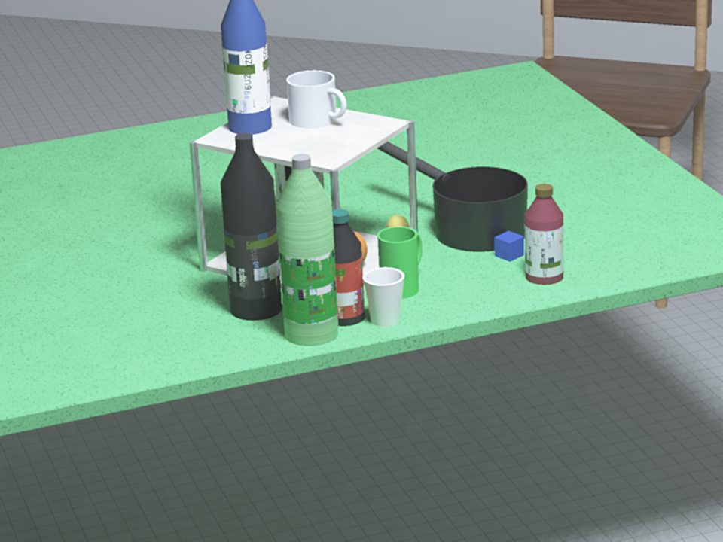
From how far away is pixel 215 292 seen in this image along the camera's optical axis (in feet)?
11.391

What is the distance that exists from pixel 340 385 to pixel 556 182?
2.882ft

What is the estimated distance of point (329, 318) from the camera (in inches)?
128.62

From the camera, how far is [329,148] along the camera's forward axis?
11.149 ft

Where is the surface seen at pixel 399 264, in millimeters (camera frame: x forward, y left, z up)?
(3390, -64, 11)

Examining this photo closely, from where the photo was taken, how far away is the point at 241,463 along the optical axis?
13.795 ft

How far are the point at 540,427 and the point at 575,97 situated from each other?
0.699 meters

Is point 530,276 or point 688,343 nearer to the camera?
point 530,276

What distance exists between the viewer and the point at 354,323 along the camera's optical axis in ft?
10.938

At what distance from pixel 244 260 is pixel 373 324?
9.31 inches

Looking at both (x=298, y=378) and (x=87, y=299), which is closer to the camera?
(x=87, y=299)

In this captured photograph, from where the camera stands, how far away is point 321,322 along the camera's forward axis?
326.0cm

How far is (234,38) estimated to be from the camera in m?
3.401

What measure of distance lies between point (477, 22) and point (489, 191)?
2837 millimetres

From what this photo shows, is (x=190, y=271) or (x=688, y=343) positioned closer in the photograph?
(x=190, y=271)

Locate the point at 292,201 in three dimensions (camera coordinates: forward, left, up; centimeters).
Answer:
(317.9, 10.8, 10.9)

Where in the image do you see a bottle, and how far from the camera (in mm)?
[544, 239], 3405 mm

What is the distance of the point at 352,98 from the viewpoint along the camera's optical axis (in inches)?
169.73
